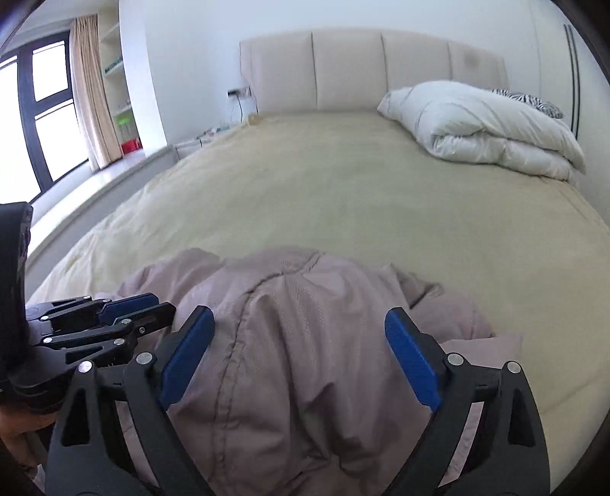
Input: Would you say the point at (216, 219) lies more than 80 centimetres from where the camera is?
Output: no
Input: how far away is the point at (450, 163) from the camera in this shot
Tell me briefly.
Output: Along the camera's viewing axis, the point at (450, 163) is 21.1 inches out.
